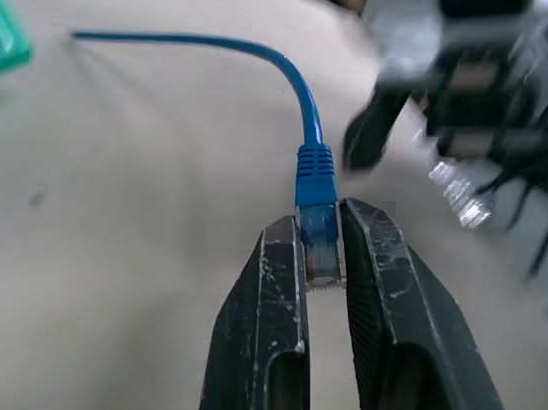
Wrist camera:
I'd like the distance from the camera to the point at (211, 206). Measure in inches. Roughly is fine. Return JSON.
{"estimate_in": 7}

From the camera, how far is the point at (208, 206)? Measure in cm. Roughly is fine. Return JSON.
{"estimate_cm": 18}

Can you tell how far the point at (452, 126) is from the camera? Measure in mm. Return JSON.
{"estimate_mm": 184}

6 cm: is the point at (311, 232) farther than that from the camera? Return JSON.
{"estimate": true}

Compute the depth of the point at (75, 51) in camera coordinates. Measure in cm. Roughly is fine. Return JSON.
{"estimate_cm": 23}

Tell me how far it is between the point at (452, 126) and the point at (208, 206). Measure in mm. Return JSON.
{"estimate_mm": 121}

